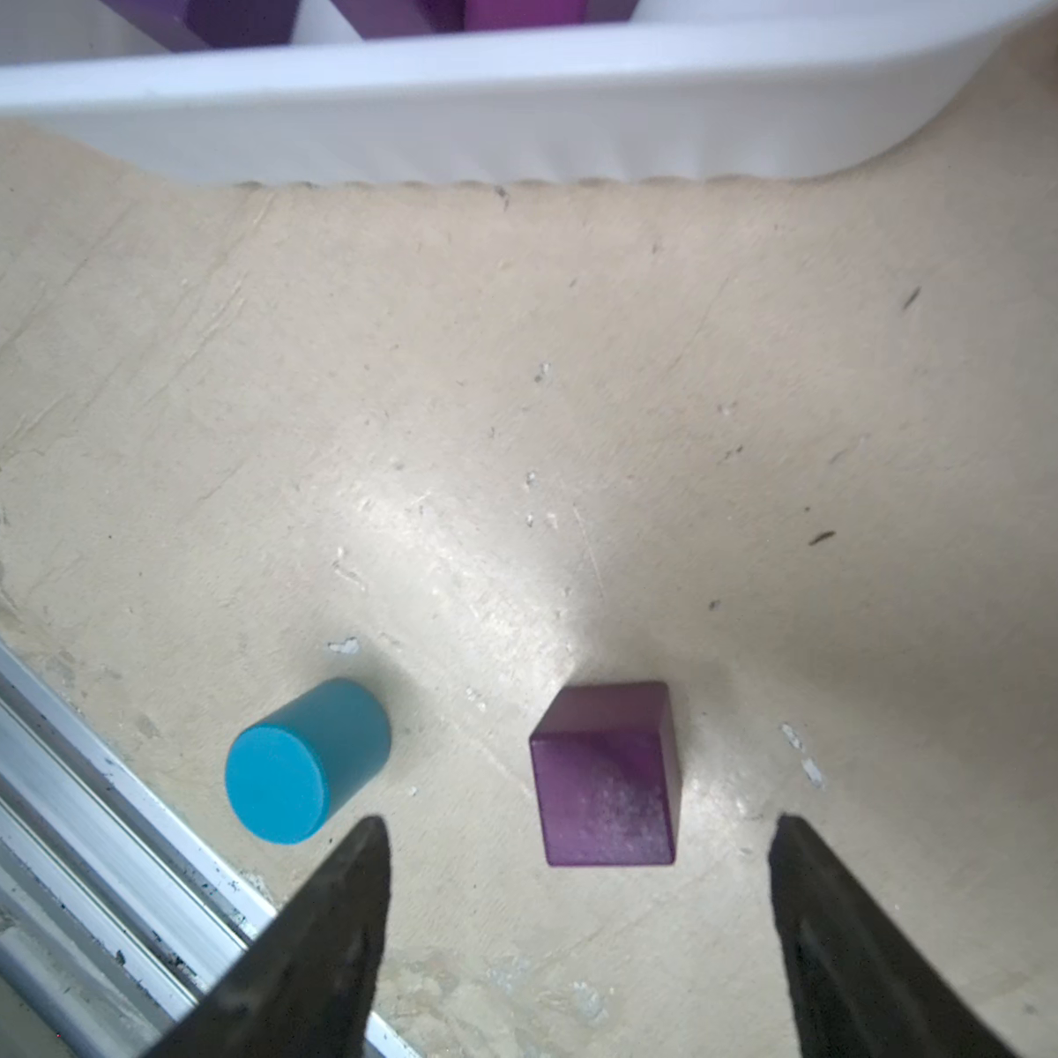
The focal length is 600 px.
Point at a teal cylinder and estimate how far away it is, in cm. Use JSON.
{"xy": [301, 758], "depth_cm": 14.6}
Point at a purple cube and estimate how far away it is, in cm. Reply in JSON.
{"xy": [606, 758], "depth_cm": 13.0}
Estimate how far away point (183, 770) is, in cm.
19.3
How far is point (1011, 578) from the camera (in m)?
0.14
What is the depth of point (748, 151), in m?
0.12
